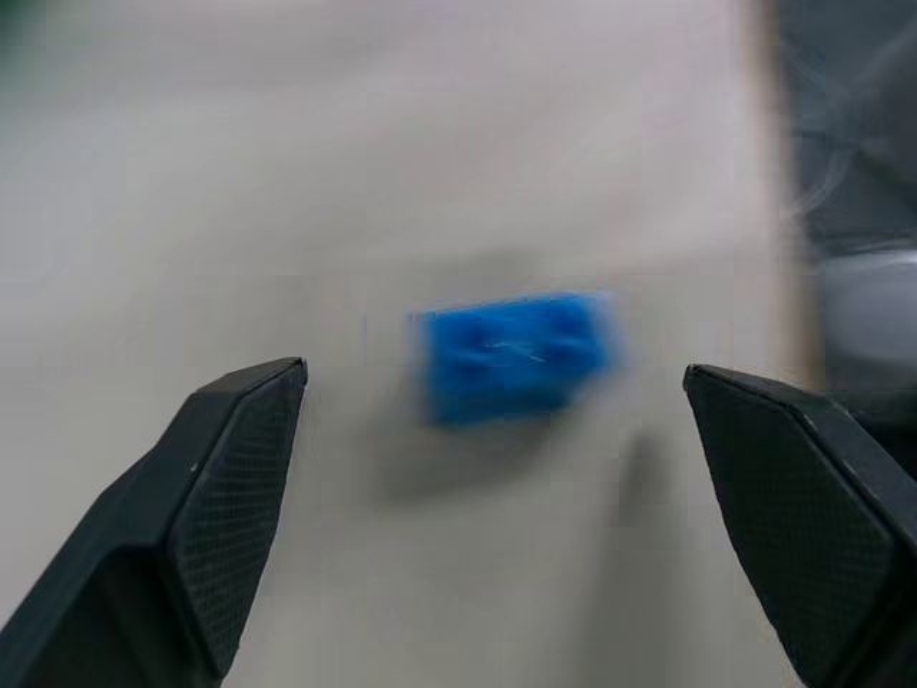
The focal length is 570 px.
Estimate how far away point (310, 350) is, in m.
0.116
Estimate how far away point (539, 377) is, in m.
0.100
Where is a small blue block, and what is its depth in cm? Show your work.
Position in the image: (505, 359)
Edges: (425, 370), (604, 345)
Apparent size = √((604 − 425)² + (370 − 345)²) = 181 px
Real size ≈ 3.2 cm
Distance from the camera = focal length × real size / apparent size = 570 × 3.2 / 181 = 10.1 cm
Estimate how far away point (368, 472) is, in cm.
10.6
